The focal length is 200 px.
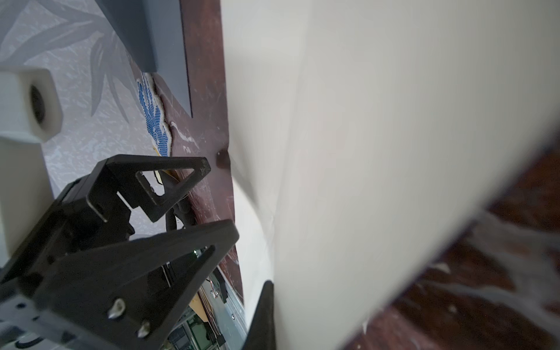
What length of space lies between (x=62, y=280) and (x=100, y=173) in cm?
9.8

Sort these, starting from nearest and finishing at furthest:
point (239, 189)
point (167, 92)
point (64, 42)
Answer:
point (239, 189), point (167, 92), point (64, 42)

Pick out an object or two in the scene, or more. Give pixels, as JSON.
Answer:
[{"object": "letter paper", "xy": [378, 151]}]

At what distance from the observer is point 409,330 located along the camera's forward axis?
78 mm

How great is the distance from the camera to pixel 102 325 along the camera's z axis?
8.5cm

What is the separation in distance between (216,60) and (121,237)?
0.464 feet

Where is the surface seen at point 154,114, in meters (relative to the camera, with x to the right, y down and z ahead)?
(-0.215, -0.104, 0.354)

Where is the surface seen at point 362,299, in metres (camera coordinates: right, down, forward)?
(0.042, 0.054, 0.093)

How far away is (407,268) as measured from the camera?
70 millimetres

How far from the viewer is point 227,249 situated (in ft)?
0.399

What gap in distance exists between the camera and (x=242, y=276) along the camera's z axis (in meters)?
0.253

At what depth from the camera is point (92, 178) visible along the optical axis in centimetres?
14.6

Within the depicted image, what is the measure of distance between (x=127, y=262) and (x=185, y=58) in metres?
0.155

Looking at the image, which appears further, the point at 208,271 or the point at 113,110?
the point at 113,110

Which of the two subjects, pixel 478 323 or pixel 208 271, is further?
pixel 208 271

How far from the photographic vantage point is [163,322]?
0.106 m

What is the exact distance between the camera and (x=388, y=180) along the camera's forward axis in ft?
0.213
